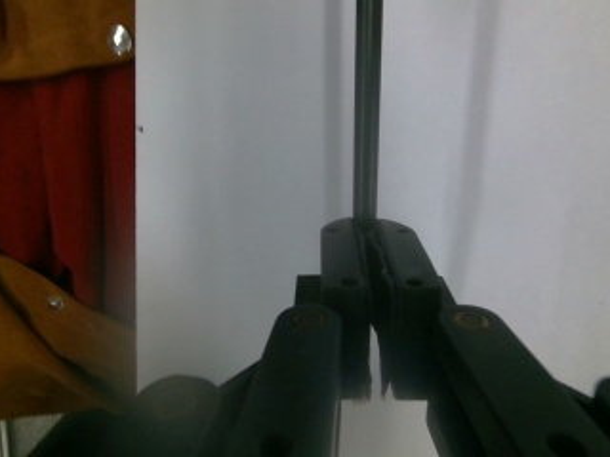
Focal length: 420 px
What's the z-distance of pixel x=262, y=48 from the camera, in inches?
approx. 5.9 in

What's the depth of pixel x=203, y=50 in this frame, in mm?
approx. 154 mm

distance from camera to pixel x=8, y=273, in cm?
approx. 23.9 cm

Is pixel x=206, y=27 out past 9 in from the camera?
nope

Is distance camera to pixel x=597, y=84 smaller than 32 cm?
yep

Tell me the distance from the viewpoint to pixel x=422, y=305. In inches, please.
approx. 2.9 in

